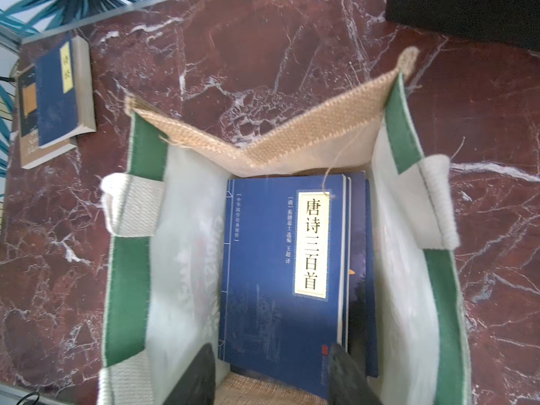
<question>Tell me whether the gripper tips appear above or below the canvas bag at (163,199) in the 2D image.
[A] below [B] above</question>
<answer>A</answer>
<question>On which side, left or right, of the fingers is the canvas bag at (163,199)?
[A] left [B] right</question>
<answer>A</answer>
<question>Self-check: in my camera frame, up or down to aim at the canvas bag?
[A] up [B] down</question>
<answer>A</answer>
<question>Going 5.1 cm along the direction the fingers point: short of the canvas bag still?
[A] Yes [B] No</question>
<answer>A</answer>
